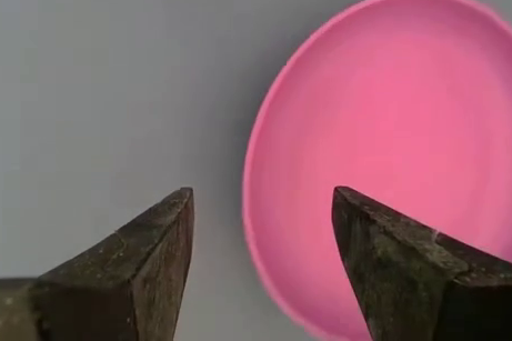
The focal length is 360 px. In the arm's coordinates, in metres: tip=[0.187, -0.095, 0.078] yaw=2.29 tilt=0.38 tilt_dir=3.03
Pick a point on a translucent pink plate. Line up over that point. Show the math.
Translucent pink plate: pixel (407, 117)
Spot straight below the gripper: (212, 166)
Error right in the image ≈ 0.114 m
Error up in the image ≈ 0.025 m
Image right, in the arm's axes = (cos(yaw), sin(yaw)) = (cos(2.29), sin(2.29)) = (-0.659, 0.752)
Image up, in the arm's axes = (-sin(yaw), cos(yaw)) = (-0.752, -0.659)
Move = error right × image right + error up × image up = 0.114 × (-0.659, 0.752) + 0.025 × (-0.752, -0.659) = (-0.094, 0.069) m
New position = tip + move = (0.187, -0.095) + (-0.094, 0.069) = (0.093, -0.026) m
Length of the move = √((-0.094)² + 0.069²) = 0.117 m
Lined up before the move (within 0.02 m)? 0.117 ≥ 0.02, so no
